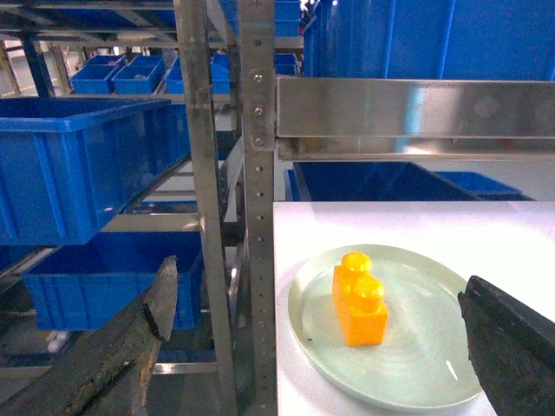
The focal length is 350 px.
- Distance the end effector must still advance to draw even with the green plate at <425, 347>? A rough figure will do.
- Around 12 cm
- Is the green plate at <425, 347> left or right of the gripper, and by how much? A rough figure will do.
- Right 11 cm
